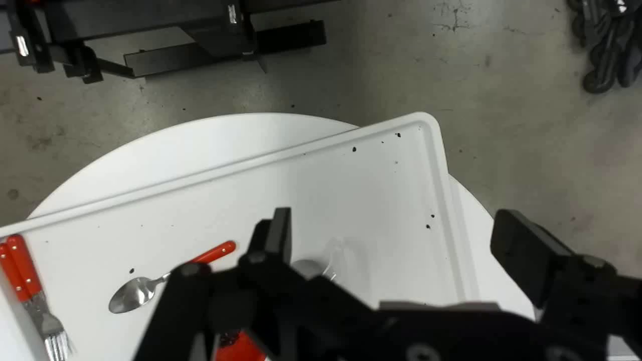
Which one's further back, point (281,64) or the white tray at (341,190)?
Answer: Point (281,64).
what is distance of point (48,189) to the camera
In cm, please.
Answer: Looks like 137.0 centimeters.
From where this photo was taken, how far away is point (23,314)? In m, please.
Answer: Looks like 0.531 meters.
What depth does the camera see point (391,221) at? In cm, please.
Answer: Looks like 56.2 centimeters.
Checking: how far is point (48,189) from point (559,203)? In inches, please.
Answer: 78.3 inches or so.
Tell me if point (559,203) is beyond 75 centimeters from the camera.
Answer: Yes.
